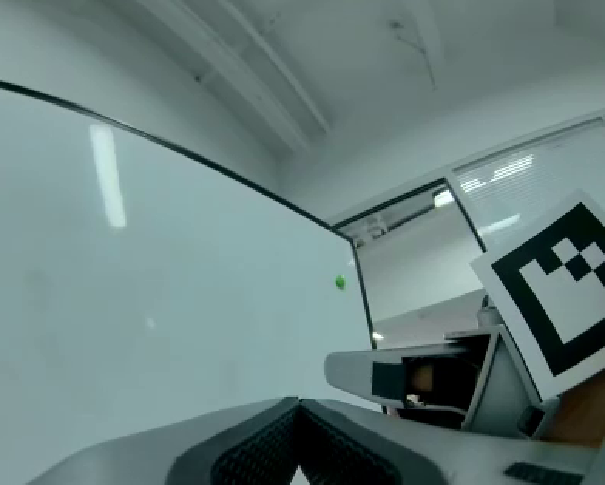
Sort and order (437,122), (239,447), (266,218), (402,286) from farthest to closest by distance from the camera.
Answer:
(402,286) → (437,122) → (266,218) → (239,447)

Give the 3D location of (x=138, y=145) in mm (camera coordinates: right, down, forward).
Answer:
(-266, -169, 333)

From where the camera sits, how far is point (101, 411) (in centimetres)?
14.1

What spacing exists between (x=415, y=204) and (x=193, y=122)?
8.983 feet

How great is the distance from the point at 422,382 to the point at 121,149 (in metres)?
0.462

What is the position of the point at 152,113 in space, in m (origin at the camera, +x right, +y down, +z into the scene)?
(-0.868, -0.796, 1.186)

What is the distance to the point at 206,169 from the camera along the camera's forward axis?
0.414 meters

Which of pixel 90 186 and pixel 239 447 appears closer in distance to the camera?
pixel 239 447

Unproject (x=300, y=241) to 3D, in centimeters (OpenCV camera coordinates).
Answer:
(-0.5, -0.2, 49.8)

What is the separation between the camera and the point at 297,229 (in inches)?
20.21

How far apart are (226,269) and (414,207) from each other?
10.582ft

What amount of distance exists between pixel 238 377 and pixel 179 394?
7.9cm

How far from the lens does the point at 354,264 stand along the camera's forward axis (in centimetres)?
61.5

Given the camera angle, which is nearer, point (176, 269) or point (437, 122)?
point (176, 269)

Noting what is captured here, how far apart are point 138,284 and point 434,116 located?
2084 millimetres

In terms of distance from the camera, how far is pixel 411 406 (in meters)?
0.094

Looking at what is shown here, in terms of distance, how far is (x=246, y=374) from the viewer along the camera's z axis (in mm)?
269

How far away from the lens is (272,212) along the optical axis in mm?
482

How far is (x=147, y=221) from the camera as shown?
0.286 meters

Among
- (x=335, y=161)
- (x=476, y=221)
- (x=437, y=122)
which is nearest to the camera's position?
(x=476, y=221)

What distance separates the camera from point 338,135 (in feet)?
6.929

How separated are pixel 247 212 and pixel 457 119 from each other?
1.816m

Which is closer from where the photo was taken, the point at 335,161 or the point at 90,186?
the point at 90,186
